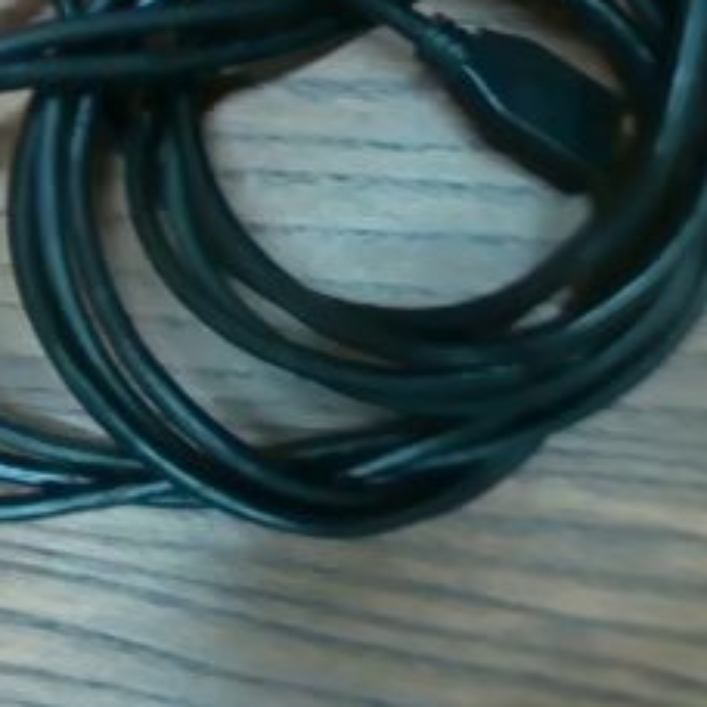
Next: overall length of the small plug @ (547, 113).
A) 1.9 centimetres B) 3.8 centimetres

B

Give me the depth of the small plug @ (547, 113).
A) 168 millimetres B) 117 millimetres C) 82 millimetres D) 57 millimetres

A

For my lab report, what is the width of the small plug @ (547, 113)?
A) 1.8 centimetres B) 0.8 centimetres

A

